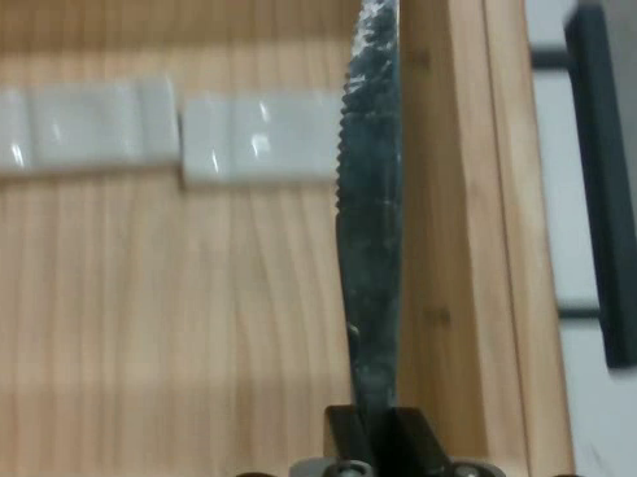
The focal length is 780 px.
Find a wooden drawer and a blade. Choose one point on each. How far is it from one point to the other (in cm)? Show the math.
Wooden drawer: pixel (109, 344), depth: about 42.4 cm
Blade: pixel (369, 221), depth: about 17.8 cm
Gap across the image: about 10.9 cm
Depth gap = 42.4 - 17.8 = 24.6 cm
Distance = sqrt(gap across the image^2 + depth gap^2) = sqrt(10.9^2 + 24.6^2) = 26.9 cm
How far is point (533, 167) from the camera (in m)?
0.335
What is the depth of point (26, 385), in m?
0.421
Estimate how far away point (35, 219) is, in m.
0.442
